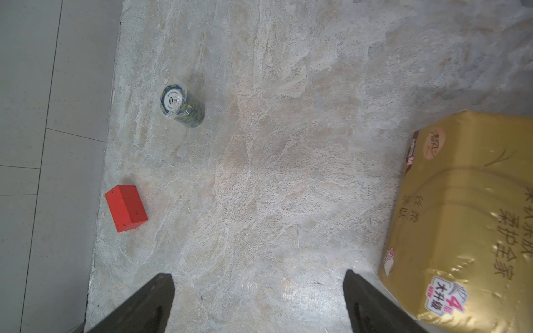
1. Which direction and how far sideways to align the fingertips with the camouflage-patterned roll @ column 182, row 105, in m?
left by 0.093 m
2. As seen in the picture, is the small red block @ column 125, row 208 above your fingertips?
yes
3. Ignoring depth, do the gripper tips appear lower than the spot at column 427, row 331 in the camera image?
no
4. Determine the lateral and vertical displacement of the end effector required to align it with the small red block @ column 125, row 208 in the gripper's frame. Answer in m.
left by 0.185 m, down by 0.067 m
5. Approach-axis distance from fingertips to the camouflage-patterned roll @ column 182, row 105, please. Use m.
0.175 m
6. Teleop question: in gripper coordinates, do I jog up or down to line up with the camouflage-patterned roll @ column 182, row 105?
up
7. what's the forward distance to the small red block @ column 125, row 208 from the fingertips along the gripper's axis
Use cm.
14.8 cm
